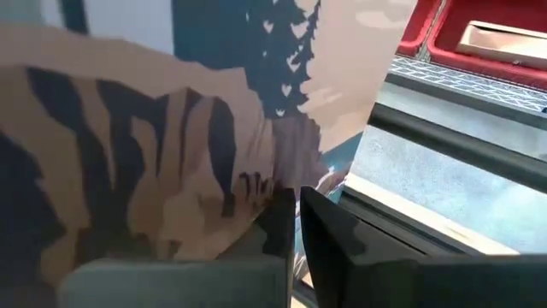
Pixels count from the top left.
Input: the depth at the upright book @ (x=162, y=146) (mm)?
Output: The upright book @ (x=162, y=146) sits about 60 mm away.
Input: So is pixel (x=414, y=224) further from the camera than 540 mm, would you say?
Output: no
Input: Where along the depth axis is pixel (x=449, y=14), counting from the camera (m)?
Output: 0.99 m.
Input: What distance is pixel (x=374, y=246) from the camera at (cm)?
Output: That's 6 cm.
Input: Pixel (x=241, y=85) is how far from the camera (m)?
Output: 0.07 m from the camera.
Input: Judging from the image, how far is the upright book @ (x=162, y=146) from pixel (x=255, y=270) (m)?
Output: It's about 0.04 m.
